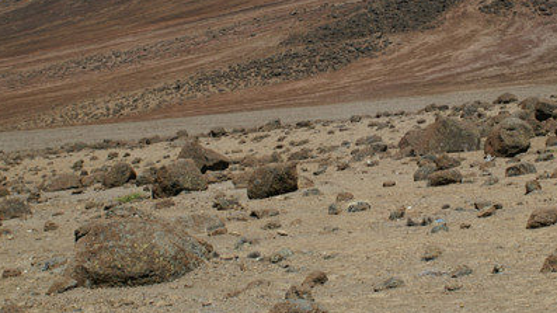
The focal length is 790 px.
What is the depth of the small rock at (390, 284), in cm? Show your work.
Opposite edges: (373, 288), (404, 282)
Real span ~ 31.4 cm
Span in pixels = sqrt((404 - 373)**2 + (288 - 282)**2) = 32 px
Depth = focal length * real span / span in pixels = 790 * 31.4 / 32 = 775.2 cm
